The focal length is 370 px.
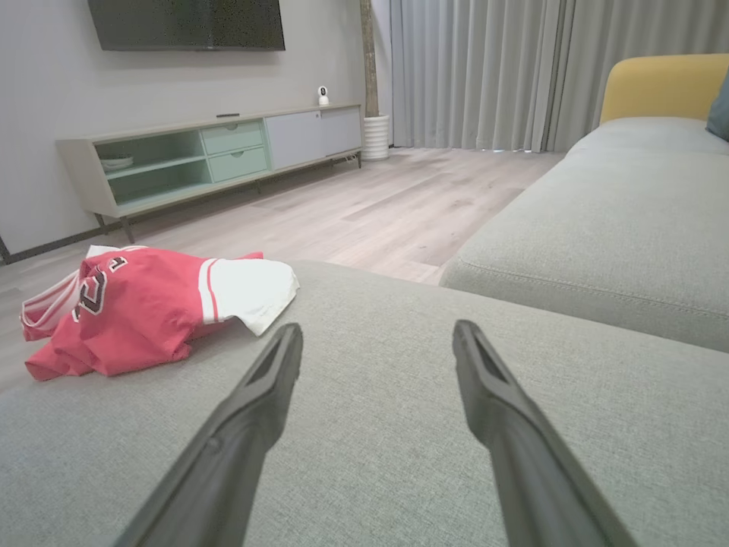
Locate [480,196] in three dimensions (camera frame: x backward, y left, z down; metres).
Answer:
(-2.194, -0.672, -0.444)

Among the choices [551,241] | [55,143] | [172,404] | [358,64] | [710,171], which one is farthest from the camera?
[358,64]

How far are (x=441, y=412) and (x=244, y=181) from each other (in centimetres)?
234.8

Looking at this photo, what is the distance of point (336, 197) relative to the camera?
8.029 feet

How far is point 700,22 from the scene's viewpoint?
8.315 feet

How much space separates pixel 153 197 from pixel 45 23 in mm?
875

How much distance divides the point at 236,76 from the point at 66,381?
2700 mm

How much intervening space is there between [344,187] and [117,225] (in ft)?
4.597

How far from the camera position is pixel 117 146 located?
6.370 ft

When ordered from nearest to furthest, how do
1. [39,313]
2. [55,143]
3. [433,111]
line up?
[39,313] < [55,143] < [433,111]

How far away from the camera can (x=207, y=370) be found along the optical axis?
338 mm

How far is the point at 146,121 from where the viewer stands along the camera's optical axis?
86.50 inches

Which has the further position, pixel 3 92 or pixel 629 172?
pixel 3 92

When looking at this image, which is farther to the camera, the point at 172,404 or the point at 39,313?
the point at 39,313

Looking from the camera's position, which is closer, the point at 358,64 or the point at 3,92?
the point at 3,92

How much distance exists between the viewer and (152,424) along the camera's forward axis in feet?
0.936

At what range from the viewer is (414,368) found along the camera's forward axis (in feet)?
1.008

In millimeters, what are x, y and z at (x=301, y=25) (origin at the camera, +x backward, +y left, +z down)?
(-2932, 474, -1857)

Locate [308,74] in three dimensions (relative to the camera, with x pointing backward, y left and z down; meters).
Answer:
(-3.079, 0.440, -1.566)

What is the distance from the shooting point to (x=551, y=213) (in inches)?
27.41

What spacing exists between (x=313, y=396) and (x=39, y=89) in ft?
7.561

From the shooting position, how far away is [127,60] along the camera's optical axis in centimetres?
205.7
